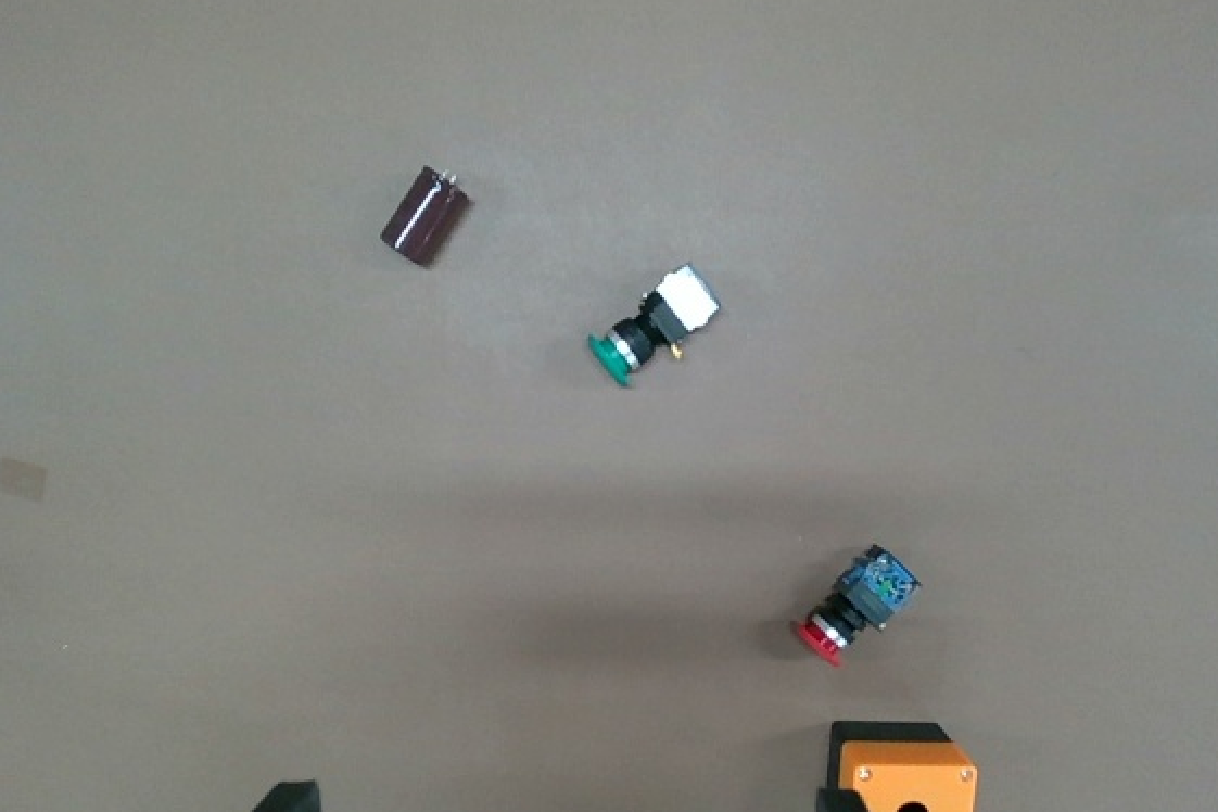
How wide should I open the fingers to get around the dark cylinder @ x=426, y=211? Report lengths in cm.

3.1 cm

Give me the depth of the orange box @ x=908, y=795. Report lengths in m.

0.527 m

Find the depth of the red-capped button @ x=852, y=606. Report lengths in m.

0.544 m

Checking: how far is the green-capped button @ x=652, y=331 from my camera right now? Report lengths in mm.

507 mm

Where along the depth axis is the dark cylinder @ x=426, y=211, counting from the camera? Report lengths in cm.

49.3 cm

